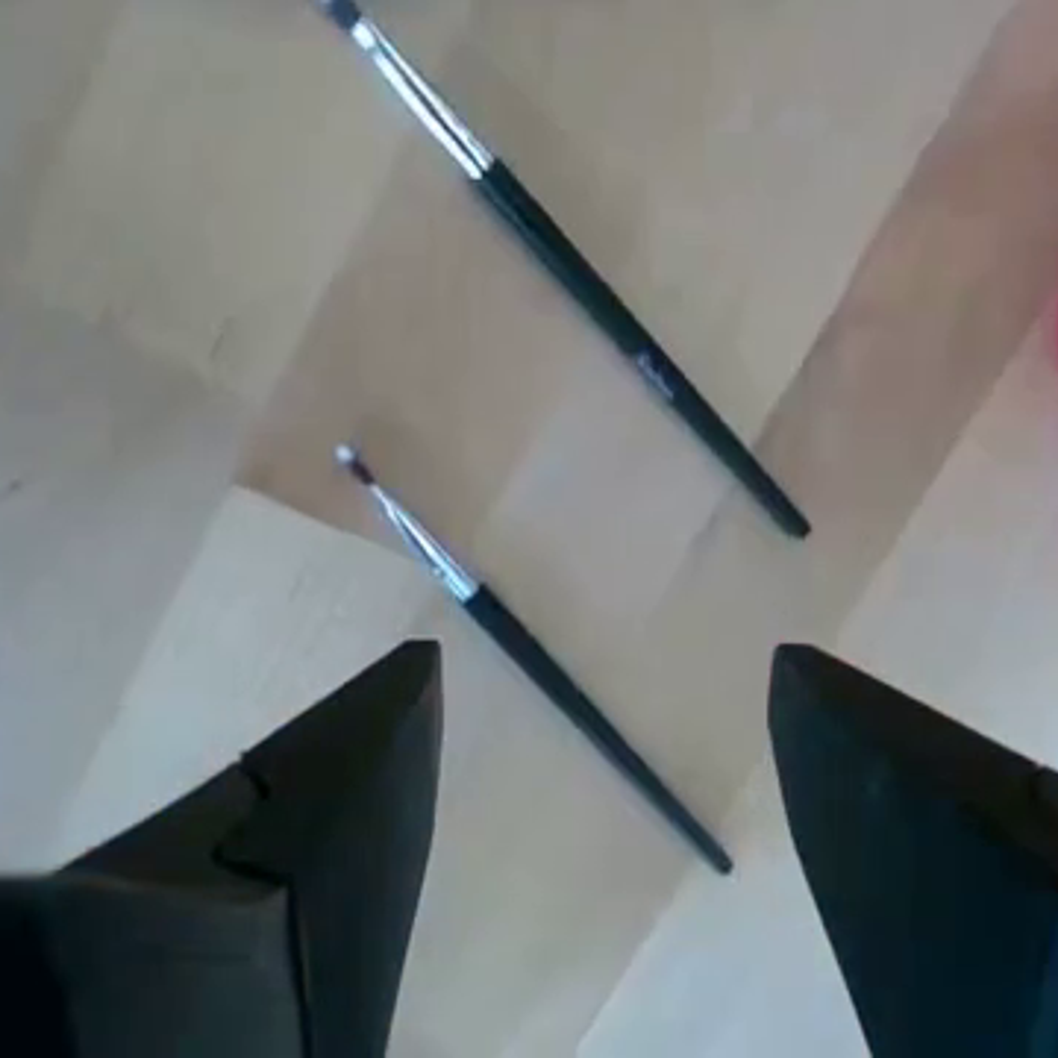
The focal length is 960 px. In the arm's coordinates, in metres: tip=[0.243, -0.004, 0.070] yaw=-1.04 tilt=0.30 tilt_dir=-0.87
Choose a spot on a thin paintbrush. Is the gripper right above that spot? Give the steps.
Thin paintbrush: at (462, 586)
Spot straight below the gripper: (454, 485)
Error right in the picture ≈ 0.002 m
Error up in the picture ≈ -0.021 m
Picture right, in the arm's axes = (cos(yaw), sin(yaw)) = (cos(-1.04), sin(-1.04)) = (0.506, -0.862)
Picture up, in the arm's axes = (-sin(yaw), cos(yaw)) = (0.862, 0.506)
Move = error right × picture right + error up × picture up = 0.002 × (0.506, -0.862) + (-0.021) × (0.862, 0.506) = (-0.017, -0.012) m
Target = tip + move = (0.243, -0.004) + (-0.017, -0.012) = (0.226, -0.016) m
Length of the move = √((-0.017)² + (-0.012)²) = 0.021 m
Lined up (within 0.02 m)? 0.021 ≥ 0.02, so no
